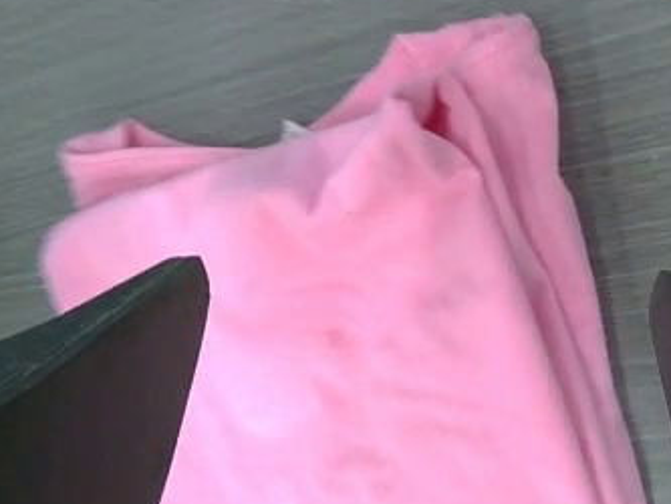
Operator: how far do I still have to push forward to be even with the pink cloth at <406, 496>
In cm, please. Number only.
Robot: 1.0
